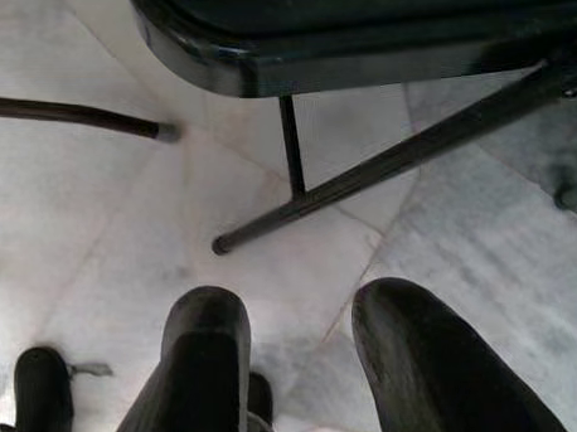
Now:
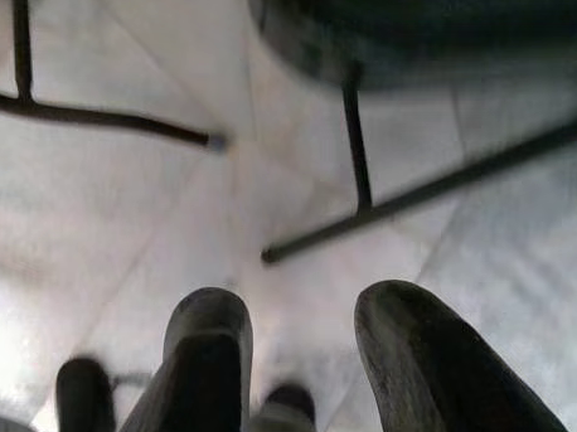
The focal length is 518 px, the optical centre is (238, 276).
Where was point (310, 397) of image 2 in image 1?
[267, 385]
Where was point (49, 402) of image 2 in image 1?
[8, 391]
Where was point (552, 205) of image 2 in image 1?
[501, 192]
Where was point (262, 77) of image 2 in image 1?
hidden
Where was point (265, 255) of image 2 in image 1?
[216, 244]
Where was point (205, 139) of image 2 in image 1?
[156, 129]
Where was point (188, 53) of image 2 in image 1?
[140, 43]
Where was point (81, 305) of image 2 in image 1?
[37, 296]
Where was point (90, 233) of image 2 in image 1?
[45, 225]
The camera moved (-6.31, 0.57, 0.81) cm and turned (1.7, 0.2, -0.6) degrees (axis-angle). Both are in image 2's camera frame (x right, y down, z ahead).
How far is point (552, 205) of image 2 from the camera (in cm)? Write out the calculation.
Same point in image 1: (501, 192)
Lens distortion: small
With the camera's turn undone = (501, 192) rotated by (-1.7, -0.2, 0.6) degrees = (498, 211)
Parallax in x = 498 - 552 = -54 px
Pixels from centre = 498 - 238 = 260 px
Depth = (focal length · move right - pixels from centre · move ahead) / parallax = (518 · (-6.31) - 260 · 0.81) / (-54) = (-3268.58 - 210.6) / (-54) = -3479.18 / (-54) = 64.4 cm
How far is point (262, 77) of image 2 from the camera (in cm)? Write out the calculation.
Same point in image 1: hidden, so can't triangulate
Estimated depth ≈ 67.5 cm
